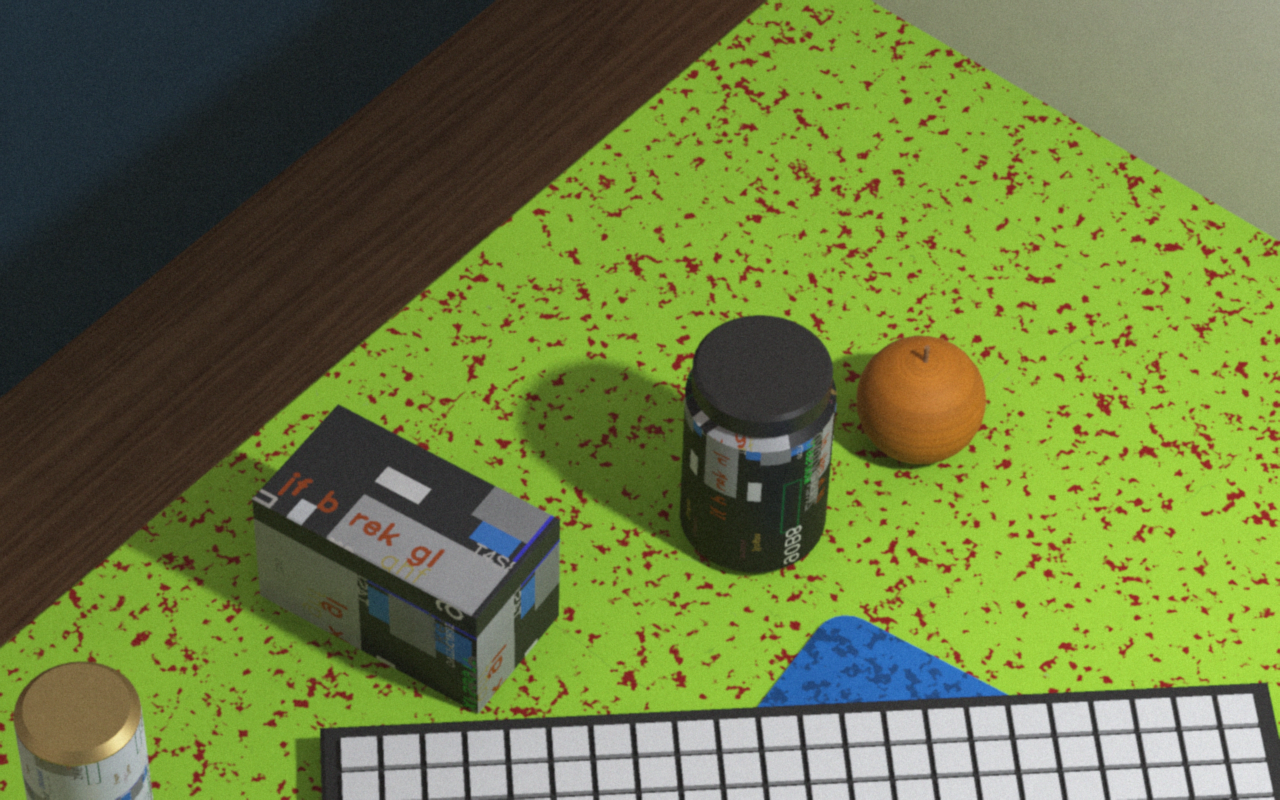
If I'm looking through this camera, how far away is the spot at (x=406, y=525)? Around 182 cm.
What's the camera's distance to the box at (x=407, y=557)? Around 181 cm.
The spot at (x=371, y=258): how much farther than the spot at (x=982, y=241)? Around 95 cm.
